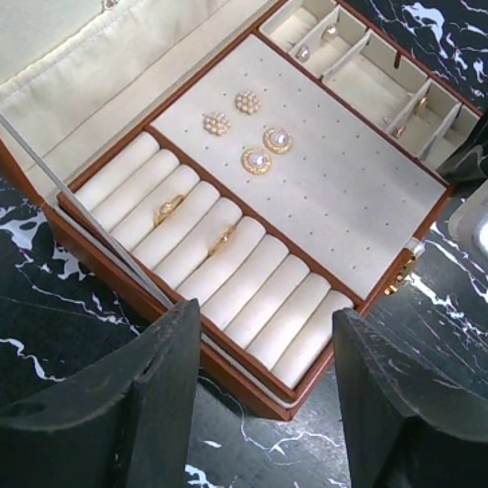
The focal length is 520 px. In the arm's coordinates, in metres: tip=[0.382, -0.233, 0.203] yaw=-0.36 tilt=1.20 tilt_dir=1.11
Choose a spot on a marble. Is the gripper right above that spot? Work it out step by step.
Marble: pixel (260, 485)
Where the gripper would land: (194, 376)
Gap right in the image ≈ 0.045 m
Gap up in the image ≈ -0.064 m
Image right, in the arm's axes = (cos(yaw), sin(yaw)) = (cos(-0.36), sin(-0.36)) = (0.936, -0.352)
Image up, in the arm's axes = (-sin(yaw), cos(yaw)) = (0.352, 0.936)
Move = gap right * image right + gap up * image up = 0.045 * (0.936, -0.352) + (-0.064) * (0.352, 0.936) = (0.020, -0.076) m
Goal = tip + move = (0.382, -0.233) + (0.020, -0.076) = (0.402, -0.309) m
Length of the move = sqrt(0.020^2 + (-0.076)^2) = 0.079 m
Lined up (within 0.02 m)? 0.079 >= 0.02, so no
